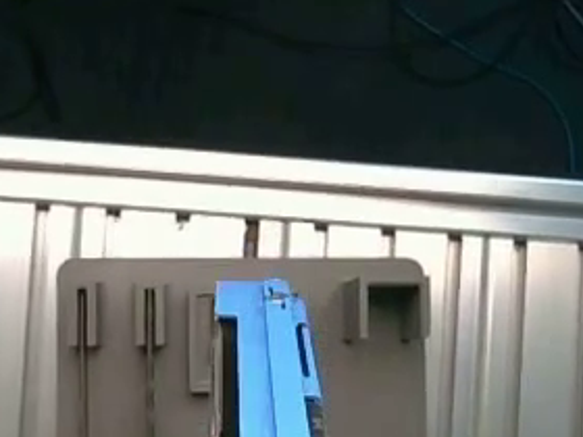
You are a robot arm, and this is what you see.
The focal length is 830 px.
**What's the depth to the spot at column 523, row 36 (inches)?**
about 56 inches

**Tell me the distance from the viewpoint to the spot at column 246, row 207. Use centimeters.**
about 48 centimeters

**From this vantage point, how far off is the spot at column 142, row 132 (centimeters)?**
about 132 centimeters

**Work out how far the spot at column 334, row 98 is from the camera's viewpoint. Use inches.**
about 54 inches

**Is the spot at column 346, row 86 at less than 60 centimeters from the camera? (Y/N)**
N

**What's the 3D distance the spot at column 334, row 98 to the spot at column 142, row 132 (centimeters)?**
about 31 centimeters

